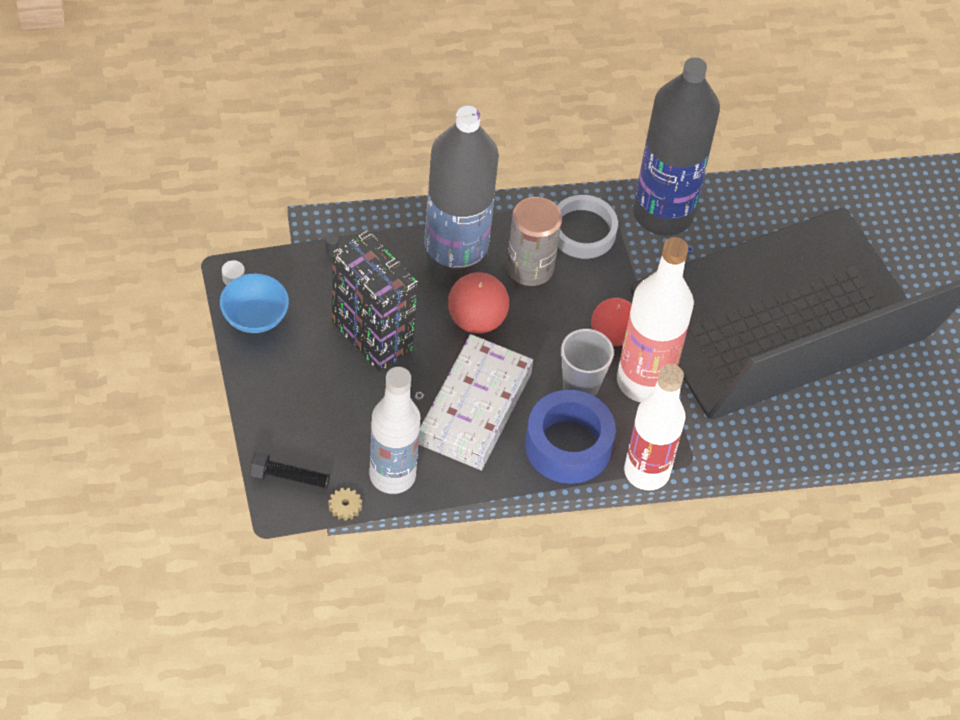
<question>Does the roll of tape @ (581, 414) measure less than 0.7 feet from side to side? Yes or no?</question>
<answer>Yes</answer>
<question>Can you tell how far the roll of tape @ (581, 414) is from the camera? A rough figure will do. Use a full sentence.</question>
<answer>Seen from the camera, the roll of tape @ (581, 414) lies at a depth of 10 feet.</answer>
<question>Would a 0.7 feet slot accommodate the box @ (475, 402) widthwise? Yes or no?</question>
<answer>Yes</answer>
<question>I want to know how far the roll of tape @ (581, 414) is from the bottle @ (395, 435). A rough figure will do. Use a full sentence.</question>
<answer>The distance of the roll of tape @ (581, 414) from the bottle @ (395, 435) is about 1 foot.</answer>
